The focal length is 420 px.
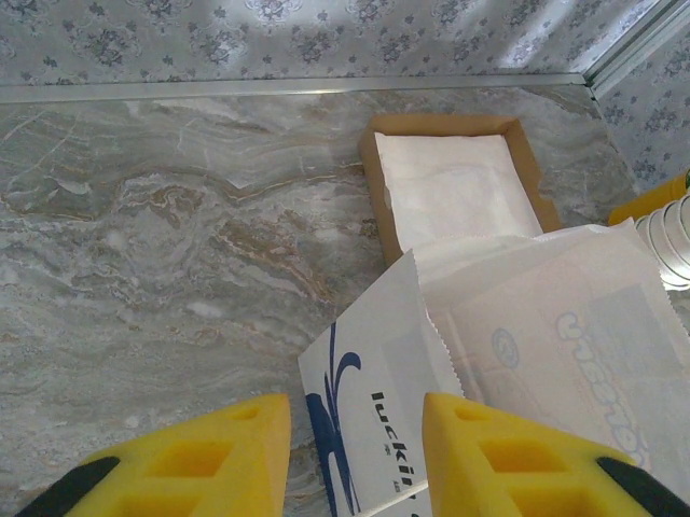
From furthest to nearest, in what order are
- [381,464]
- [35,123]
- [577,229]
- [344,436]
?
[35,123] → [344,436] → [381,464] → [577,229]

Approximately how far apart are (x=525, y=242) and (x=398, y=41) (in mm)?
476

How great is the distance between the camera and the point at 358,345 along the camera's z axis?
22.6cm

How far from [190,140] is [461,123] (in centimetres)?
33.0

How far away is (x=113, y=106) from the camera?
1.514ft

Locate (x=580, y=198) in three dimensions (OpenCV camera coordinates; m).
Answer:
(0.339, -0.089, 0.618)

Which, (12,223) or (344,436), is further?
(12,223)

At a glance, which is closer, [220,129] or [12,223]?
[12,223]

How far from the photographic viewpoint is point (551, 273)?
0.785 ft

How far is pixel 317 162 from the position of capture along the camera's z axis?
1.674ft

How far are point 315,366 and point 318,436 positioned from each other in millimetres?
79

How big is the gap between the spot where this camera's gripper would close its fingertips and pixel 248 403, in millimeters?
24

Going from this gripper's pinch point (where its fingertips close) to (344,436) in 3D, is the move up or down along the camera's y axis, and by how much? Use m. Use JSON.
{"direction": "down", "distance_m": 0.085}

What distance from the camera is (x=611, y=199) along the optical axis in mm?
636

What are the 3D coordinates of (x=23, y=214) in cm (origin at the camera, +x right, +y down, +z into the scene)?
(-31.0, -4.2, 39.6)

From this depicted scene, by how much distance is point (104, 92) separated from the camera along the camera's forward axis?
0.466 meters

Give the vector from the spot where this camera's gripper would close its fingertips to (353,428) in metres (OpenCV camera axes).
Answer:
(0.000, 0.069, 0.166)

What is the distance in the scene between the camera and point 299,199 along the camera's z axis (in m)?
0.485

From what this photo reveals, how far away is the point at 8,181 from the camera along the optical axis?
15.85 inches

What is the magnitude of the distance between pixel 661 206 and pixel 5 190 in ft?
2.465

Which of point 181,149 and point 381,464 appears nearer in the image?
point 381,464

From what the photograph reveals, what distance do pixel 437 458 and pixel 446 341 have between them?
0.299m

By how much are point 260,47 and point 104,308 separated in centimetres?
34.3

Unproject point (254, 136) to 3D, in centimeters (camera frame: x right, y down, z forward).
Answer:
(-11.3, -14.5, 49.8)

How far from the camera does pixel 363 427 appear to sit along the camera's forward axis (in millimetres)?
239

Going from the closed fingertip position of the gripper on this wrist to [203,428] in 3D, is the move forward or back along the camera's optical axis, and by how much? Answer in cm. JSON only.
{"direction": "back", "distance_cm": 1.9}

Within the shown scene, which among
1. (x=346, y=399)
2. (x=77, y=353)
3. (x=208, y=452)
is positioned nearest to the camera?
(x=208, y=452)
